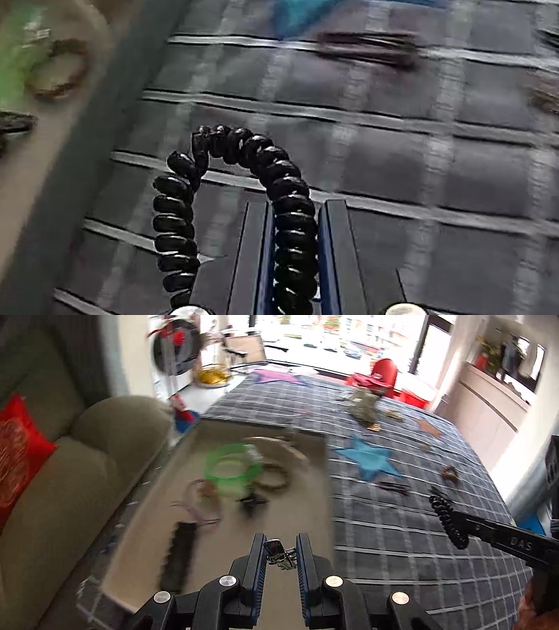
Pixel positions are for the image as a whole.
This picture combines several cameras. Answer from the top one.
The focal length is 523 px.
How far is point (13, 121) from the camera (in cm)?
28.5
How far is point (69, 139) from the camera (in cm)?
23.1
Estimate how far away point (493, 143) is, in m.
0.200
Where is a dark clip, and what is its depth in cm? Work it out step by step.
Position in the image: (369, 47)
Edge pixels: (314, 47), (420, 52)
Size in pixels = sqrt((420 - 314)^2 + (52 - 47)^2) = 106 px
Physical size: about 5.3 cm
Depth = focal length * physical size / size in pixels = 523 * 5.3 / 106 = 26.2 cm
